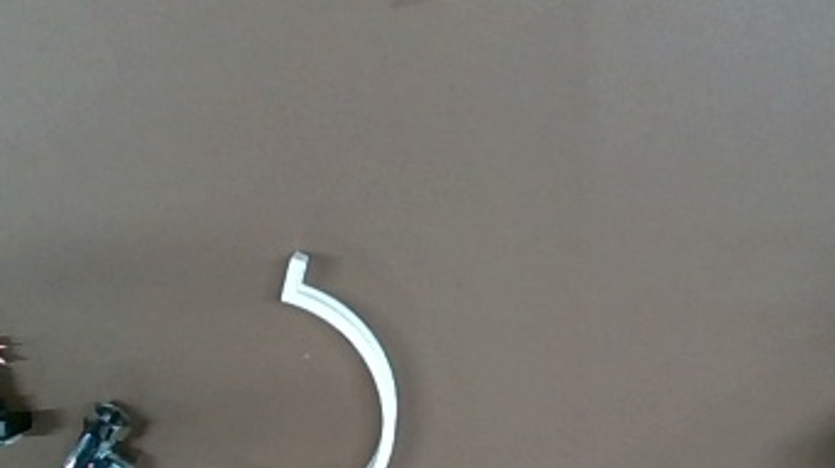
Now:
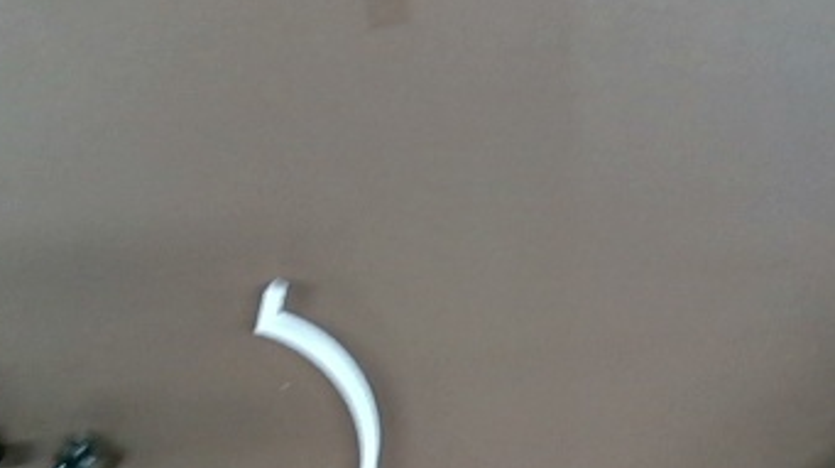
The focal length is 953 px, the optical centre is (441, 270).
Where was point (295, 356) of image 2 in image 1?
[317, 325]
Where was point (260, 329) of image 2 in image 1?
[284, 300]
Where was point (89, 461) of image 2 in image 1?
[116, 428]
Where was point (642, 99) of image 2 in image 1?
[656, 75]
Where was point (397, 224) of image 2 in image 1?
[417, 197]
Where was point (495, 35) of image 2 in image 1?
[513, 13]
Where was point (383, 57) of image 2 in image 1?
[403, 34]
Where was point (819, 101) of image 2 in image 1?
[828, 78]
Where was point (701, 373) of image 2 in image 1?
[712, 344]
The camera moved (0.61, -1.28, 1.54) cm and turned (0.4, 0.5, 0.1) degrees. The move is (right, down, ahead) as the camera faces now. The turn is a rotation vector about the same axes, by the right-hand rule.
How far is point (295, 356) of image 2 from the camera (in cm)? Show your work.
In image 1: (317, 325)
Lens distortion: small
Corrected for the turn = (317, 325) rotated by (-0.4, -0.5, -0.1) degrees = (309, 332)
Disparity in y = 332 − 356 = -24 px
Pixels from centre = 332 − 270 = 62 px
Depth = (focal length × move down − pixels from centre × move ahead) / disparity = (953 × (-1.28) − 62 × 1.54) / (-24) = (-1219.84 − 95.48) / (-24) = -1315.32 / (-24) = 54.8 cm
